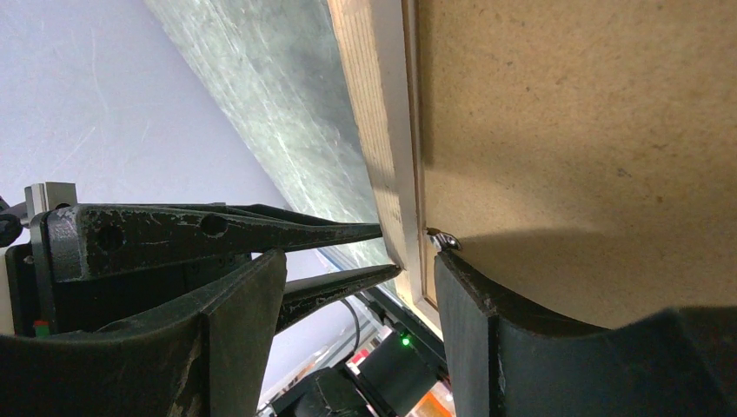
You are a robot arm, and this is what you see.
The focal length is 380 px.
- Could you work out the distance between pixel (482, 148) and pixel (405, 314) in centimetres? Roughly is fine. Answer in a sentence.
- The distance is about 30 centimeters.
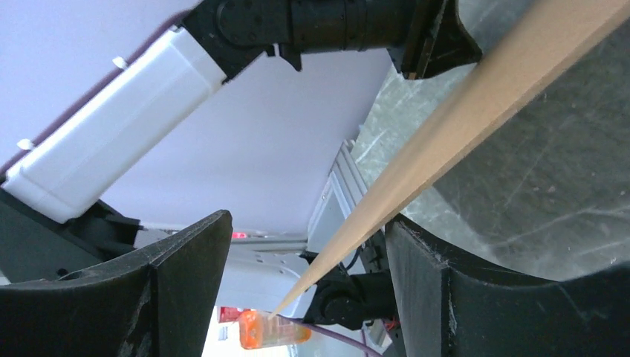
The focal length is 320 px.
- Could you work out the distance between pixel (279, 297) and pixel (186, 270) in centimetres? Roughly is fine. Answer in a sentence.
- The distance is about 29 centimeters.
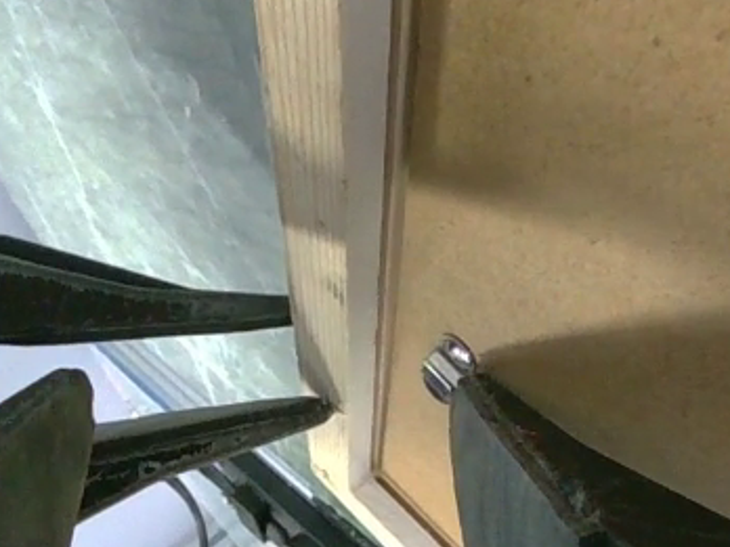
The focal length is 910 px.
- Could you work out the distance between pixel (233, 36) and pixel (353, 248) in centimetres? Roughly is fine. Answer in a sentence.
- The distance is about 5 centimeters.
